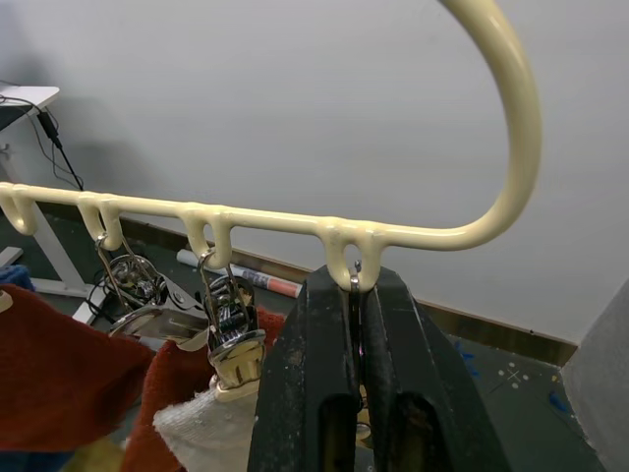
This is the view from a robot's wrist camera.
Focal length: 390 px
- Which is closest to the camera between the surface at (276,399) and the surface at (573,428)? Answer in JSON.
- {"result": "surface at (276,399)"}
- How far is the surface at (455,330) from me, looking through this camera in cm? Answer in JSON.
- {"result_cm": 103.4}
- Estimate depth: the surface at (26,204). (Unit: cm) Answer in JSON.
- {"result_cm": 11.3}
